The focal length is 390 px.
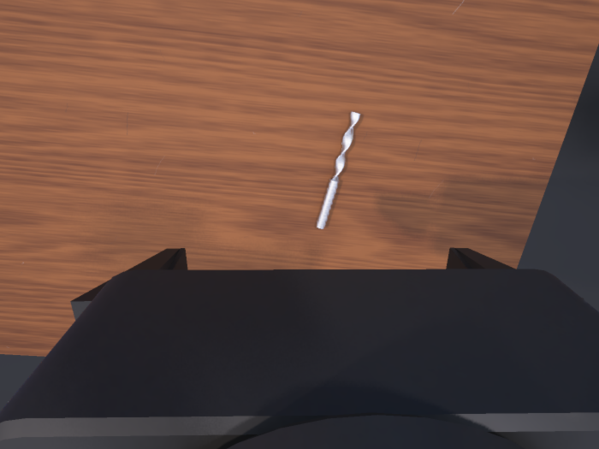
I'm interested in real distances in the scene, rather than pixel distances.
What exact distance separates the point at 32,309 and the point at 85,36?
0.239 meters

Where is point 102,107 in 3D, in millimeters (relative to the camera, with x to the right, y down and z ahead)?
(-142, -84, 282)

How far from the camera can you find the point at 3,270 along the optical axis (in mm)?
333

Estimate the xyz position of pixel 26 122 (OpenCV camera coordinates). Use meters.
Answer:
(-0.199, -0.074, 0.285)

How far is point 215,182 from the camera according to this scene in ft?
1.007

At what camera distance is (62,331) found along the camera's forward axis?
35.9 cm

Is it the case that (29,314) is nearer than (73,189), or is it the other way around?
(73,189)

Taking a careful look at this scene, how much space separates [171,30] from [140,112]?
6.1 cm

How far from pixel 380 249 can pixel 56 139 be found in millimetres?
267

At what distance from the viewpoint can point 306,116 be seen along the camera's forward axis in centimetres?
28.9

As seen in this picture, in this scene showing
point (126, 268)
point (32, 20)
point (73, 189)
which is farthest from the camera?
point (126, 268)

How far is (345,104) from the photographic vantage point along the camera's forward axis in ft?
0.939

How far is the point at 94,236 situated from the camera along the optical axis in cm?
32.2

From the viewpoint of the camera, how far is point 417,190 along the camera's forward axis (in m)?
0.314

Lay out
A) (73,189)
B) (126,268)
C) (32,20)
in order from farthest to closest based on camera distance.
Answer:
(126,268) → (73,189) → (32,20)

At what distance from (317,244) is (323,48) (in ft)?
0.495

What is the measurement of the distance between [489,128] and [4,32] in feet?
1.136

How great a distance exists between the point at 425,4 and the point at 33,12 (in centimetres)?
25.9

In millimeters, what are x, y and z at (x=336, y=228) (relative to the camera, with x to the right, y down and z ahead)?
(31, 4, 326)

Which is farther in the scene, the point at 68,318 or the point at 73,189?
the point at 68,318

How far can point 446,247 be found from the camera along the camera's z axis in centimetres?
33.5

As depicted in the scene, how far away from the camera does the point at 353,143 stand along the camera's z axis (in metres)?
0.298
